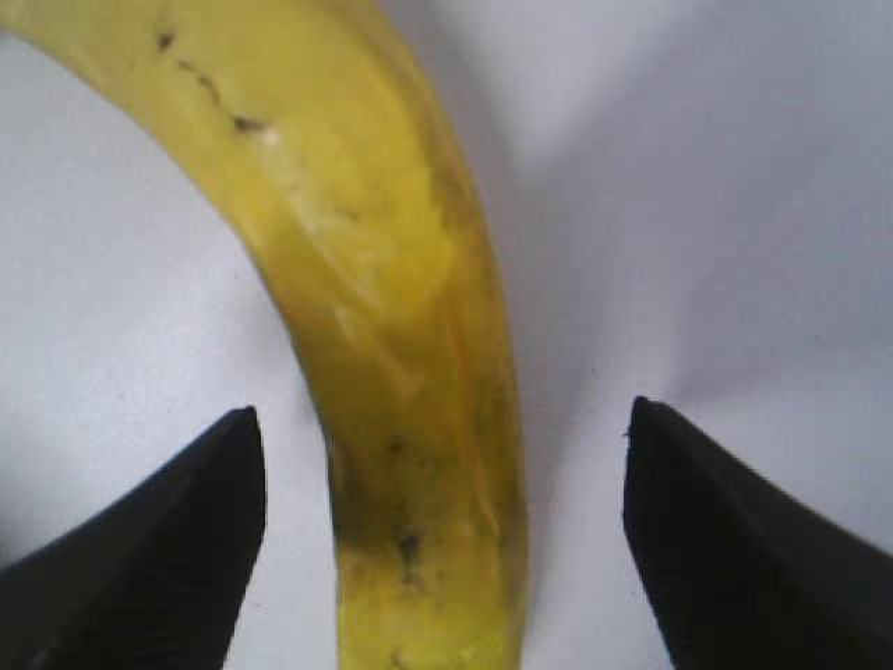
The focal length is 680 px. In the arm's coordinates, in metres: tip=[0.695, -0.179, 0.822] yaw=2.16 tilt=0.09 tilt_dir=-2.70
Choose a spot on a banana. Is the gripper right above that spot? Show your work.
Banana: at (296, 108)
Going straight down, the gripper lands at: (443, 453)
Error right in the picture ≈ -0.020 m
Error up in the picture ≈ 0.059 m
Picture right, in the arm's axes = (cos(yaw), sin(yaw)) = (cos(2.16), sin(2.16)) = (-0.556, 0.831)
Picture up, in the arm's axes = (-sin(yaw), cos(yaw)) = (-0.831, -0.556)
Move = error right × picture right + error up × picture up = -0.020 × (-0.556, 0.831) + 0.059 × (-0.831, -0.556) = (-0.038, -0.049) m
Goal = tip + move = (0.695, -0.179) + (-0.038, -0.049) = (0.657, -0.228) m
Length of the move = √((-0.038)² + (-0.049)²) = 0.062 m
Lined up (within 0.02 m)? 0.062 ≥ 0.02, so no
